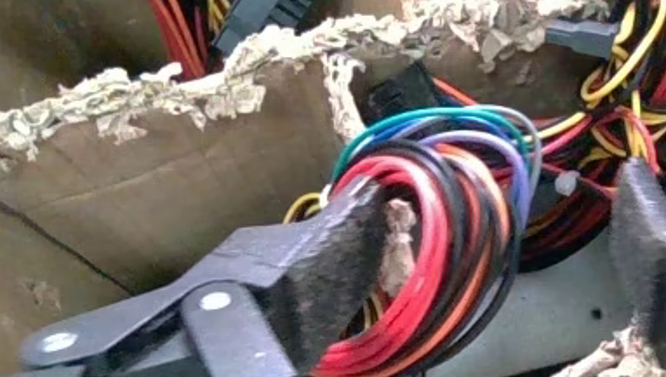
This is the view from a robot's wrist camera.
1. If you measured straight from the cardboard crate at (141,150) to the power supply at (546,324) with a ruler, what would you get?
about 5.5 in
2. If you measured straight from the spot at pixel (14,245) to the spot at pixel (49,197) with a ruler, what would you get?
about 0.7 in
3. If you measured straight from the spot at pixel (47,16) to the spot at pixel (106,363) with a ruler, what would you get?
about 7.3 in
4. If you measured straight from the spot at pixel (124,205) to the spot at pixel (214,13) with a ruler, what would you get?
about 2.7 in
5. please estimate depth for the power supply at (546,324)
about 9.6 in
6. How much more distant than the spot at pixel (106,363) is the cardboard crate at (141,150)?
about 3.3 in
